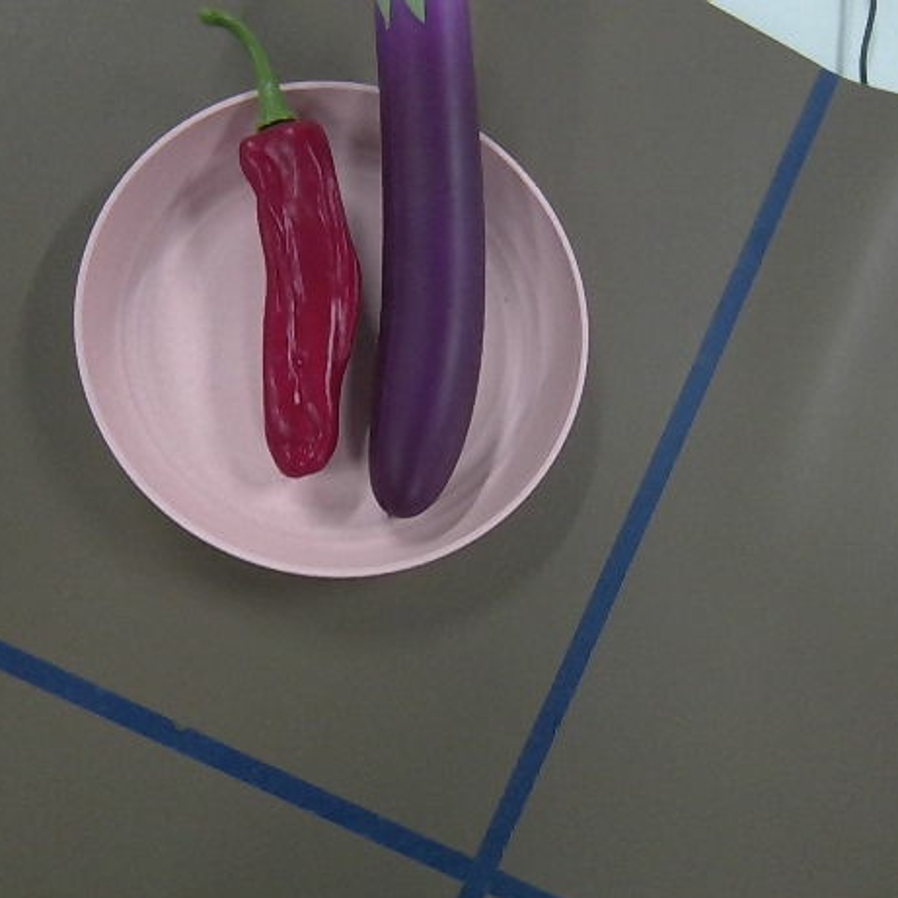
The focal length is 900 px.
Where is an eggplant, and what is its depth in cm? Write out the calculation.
Pixel: (431, 320)
Endpoints: (383, 258), (484, 259)
Span in the image = sqrt((484 - 383)^2 + (259 - 258)^2) = 101 px
Actual span: about 3.8 cm
Depth = focal length * actual span / span in the image = 900 * 3.8 / 101 = 33.9 cm
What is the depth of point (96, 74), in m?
0.377
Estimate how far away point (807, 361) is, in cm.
40.4
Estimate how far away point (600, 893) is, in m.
0.366
